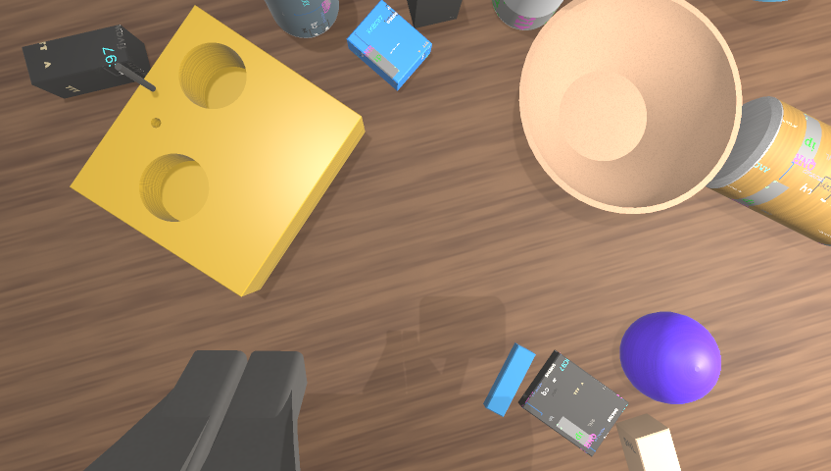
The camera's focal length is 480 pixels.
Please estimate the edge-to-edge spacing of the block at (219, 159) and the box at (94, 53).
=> 2.3 centimetres
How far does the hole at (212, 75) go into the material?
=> 4.6 centimetres
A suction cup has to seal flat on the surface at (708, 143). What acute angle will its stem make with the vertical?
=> 54°
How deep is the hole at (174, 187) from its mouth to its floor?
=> 3.0 centimetres
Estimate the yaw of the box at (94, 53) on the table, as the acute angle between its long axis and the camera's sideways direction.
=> 15°
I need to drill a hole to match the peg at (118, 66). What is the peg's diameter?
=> 0.4 centimetres
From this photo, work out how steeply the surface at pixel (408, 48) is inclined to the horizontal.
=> 0°
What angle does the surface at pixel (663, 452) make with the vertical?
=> 90°
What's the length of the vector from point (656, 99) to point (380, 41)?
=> 22.3 centimetres
